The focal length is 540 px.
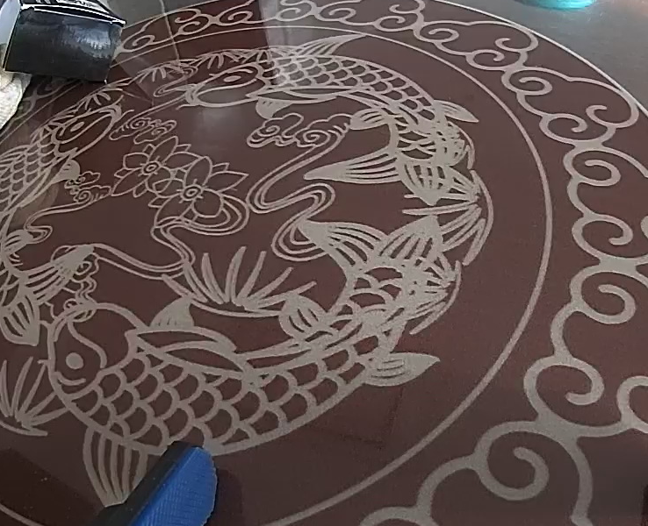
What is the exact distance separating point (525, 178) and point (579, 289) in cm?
4.6

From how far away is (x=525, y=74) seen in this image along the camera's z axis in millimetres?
204

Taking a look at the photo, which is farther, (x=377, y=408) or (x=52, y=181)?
(x=52, y=181)

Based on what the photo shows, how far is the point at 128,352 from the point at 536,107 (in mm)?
165

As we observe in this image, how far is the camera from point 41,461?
0.426 ft

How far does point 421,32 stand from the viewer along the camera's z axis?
0.24 m

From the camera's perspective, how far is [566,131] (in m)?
0.18

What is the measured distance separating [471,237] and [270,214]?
0.06 metres

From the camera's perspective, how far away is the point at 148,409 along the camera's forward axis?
0.442 feet

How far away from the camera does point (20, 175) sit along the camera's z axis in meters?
0.22

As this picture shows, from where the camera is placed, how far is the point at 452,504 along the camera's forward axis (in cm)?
10.6

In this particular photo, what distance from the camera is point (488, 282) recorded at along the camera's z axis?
0.463ft

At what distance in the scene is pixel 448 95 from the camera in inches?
7.82

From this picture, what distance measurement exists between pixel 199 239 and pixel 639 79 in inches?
7.41

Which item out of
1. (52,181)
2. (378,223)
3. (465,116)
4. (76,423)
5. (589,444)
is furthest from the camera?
(52,181)

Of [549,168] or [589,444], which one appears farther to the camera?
[549,168]

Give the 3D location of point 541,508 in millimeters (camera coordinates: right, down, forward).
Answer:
(45, 54, 101)

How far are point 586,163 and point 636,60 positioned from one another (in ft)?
0.29

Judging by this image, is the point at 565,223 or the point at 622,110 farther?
the point at 622,110

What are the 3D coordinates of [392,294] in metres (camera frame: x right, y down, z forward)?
(0.018, 0.008, 0.144)

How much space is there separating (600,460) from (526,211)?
0.08m

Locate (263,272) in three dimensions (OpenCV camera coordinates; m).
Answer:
(-0.018, 0.003, 0.157)

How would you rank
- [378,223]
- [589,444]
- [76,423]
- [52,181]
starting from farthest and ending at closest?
1. [52,181]
2. [378,223]
3. [76,423]
4. [589,444]
